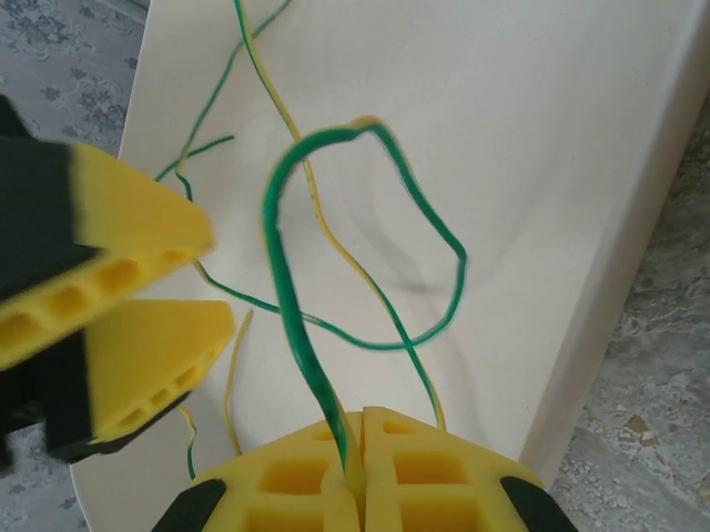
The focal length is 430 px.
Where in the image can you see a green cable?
(274,234)

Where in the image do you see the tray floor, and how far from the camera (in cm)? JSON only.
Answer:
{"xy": [555, 166], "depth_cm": 15.2}

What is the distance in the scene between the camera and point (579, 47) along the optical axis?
0.150 m

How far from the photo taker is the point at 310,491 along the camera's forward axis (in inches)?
2.82

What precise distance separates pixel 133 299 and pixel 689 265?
7.68 inches

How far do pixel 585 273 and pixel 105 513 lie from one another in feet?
0.861

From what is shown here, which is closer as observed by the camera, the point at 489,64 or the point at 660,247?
the point at 660,247

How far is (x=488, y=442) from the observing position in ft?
0.525

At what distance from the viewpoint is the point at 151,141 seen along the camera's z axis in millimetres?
253

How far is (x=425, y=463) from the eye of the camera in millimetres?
72

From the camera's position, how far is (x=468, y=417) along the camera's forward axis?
167 mm

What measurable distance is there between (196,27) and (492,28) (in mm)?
181

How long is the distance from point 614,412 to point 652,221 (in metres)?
0.063

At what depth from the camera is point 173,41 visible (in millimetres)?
253

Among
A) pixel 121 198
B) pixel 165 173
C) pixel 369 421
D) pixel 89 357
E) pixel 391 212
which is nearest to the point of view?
pixel 369 421

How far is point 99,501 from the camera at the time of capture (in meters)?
0.234

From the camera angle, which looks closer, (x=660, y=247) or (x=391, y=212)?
(x=660, y=247)

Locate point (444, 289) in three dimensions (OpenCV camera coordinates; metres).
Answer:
(0.036, 0.010, 0.179)

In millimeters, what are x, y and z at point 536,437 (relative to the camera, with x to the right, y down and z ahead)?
(62, 59, 149)
